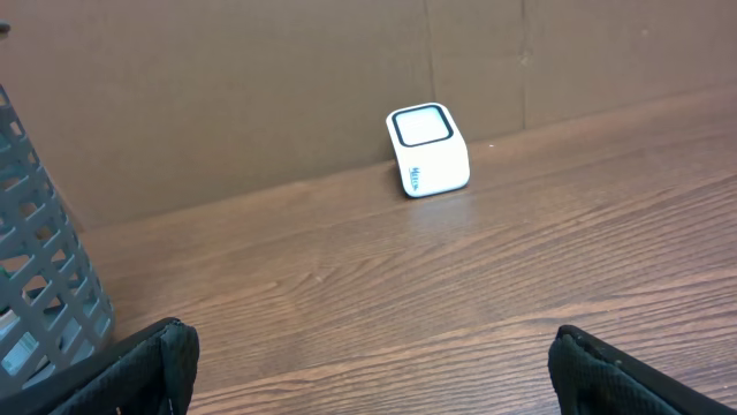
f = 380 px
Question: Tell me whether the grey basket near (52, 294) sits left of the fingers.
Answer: Yes

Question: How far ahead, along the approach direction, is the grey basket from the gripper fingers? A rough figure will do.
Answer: Around 14 cm

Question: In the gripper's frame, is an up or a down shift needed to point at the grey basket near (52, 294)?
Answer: Down

